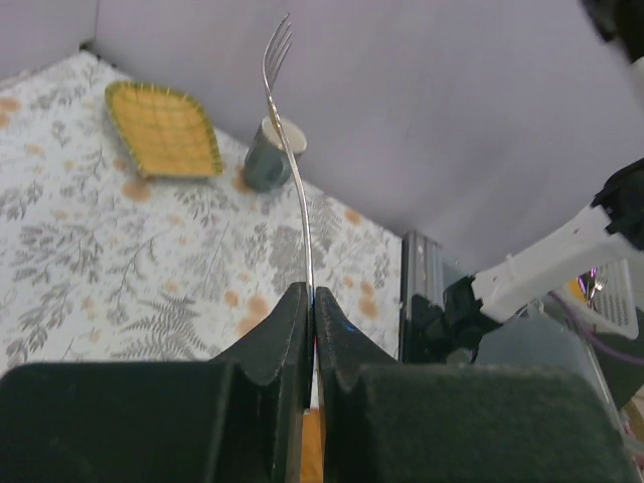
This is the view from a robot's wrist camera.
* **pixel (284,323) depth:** 0.101 m.
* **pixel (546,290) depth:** 0.517 m.
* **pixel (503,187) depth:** 0.777 m.
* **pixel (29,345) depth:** 0.386 m.
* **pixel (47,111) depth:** 0.576 m.
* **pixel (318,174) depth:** 0.831 m.
